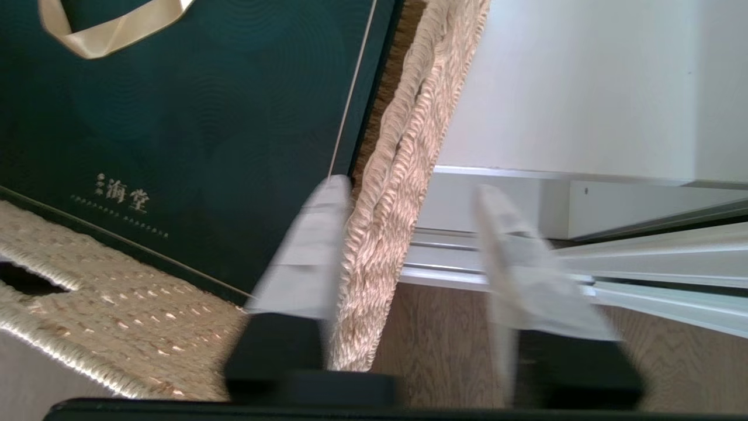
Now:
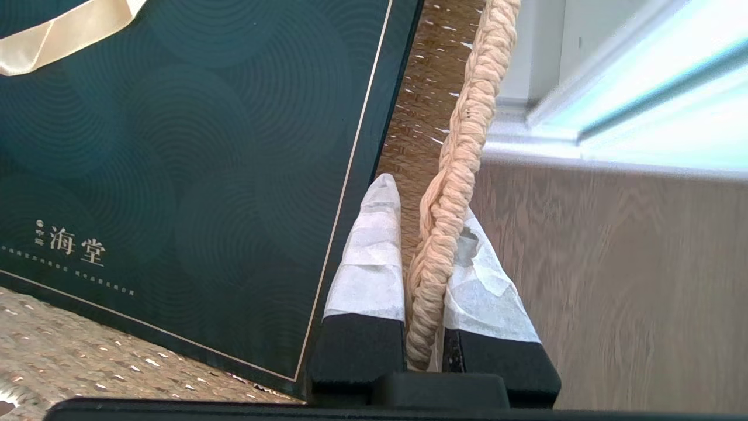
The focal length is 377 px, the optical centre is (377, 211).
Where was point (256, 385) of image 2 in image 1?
out of view
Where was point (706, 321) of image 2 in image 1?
out of view
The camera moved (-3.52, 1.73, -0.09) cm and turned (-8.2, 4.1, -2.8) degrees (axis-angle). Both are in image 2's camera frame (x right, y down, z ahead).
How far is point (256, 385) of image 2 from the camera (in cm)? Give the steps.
Same point in image 1: out of view, so can't triangulate
Depth by eye: about 20.4 cm
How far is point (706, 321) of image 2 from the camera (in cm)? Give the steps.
Same point in image 1: out of view, so can't triangulate
Depth by eye: about 75.1 cm
